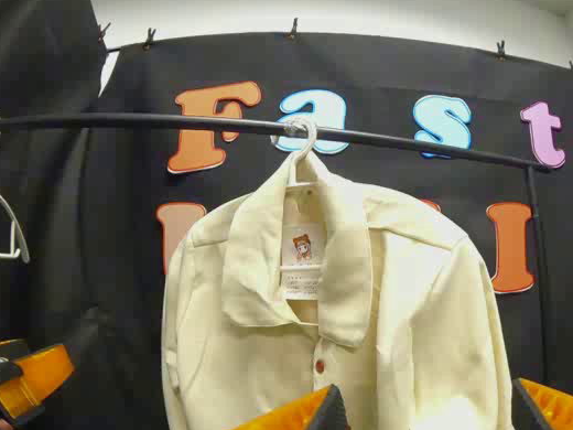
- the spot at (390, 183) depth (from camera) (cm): 101
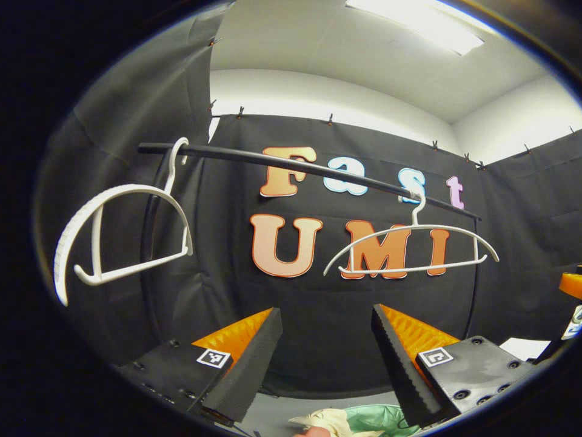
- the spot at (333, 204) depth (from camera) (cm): 87
